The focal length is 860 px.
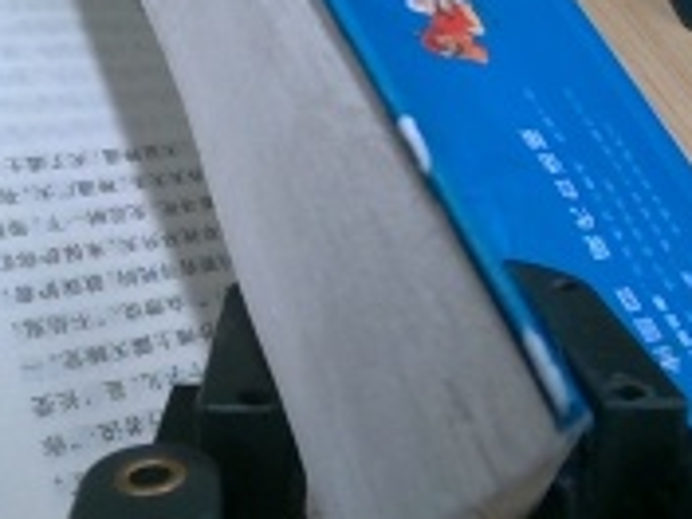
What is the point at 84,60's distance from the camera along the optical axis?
0.190 m

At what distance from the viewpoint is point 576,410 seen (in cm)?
7.7

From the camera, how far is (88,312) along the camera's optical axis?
0.156 meters

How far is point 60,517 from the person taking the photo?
0.440ft

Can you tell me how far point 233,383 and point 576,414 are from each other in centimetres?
3.2

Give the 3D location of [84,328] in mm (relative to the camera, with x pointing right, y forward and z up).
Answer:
(-47, 153, -12)

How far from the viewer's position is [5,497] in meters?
0.135

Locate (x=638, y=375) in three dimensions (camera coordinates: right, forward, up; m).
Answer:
(0.027, 0.079, -0.011)

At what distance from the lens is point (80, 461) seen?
0.139 m

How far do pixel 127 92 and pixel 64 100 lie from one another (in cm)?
1.4

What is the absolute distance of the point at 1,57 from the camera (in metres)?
0.183

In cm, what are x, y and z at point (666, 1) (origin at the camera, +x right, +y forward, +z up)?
(10.8, 29.1, 8.7)

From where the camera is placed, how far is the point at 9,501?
13.5 centimetres

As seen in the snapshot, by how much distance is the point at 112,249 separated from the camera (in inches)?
6.54
